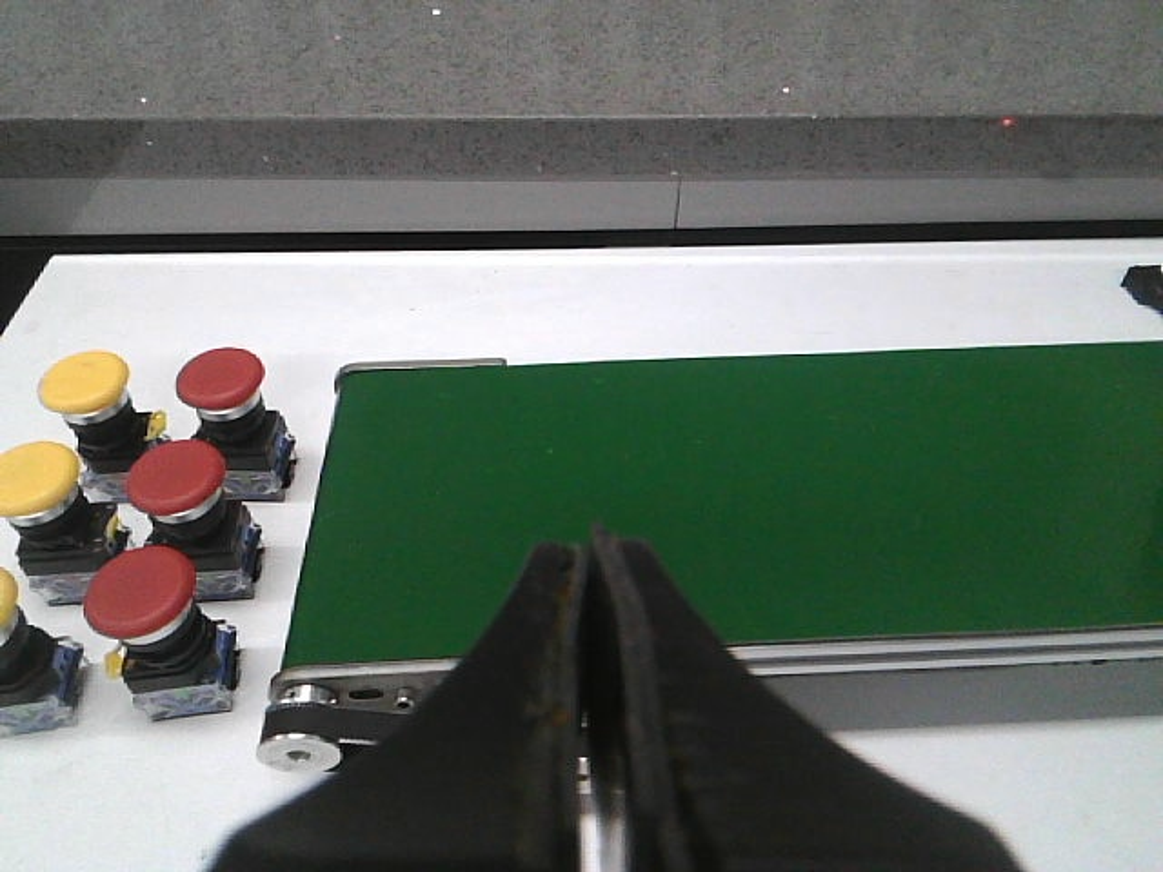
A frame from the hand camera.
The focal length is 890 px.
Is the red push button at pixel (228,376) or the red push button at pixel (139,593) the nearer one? the red push button at pixel (139,593)
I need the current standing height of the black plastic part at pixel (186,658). about 0.049m
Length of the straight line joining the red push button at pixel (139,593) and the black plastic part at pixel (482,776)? about 0.305m
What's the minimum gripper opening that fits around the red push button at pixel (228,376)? about 0.037m
